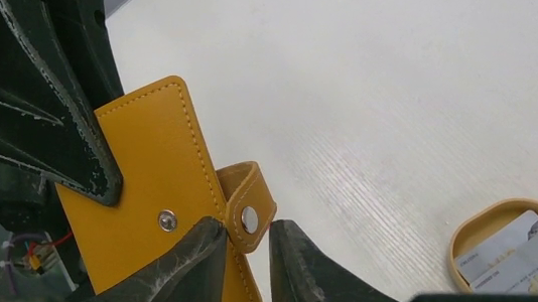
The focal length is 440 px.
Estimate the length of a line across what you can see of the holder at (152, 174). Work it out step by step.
True size ≈ 8.6 cm
Opposite edges: (83, 259), (266, 185)
Apparent size = √((266 − 83)² + (259 − 185)²) = 197 px
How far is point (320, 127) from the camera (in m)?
0.510
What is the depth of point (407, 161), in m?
0.467
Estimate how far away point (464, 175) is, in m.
0.444
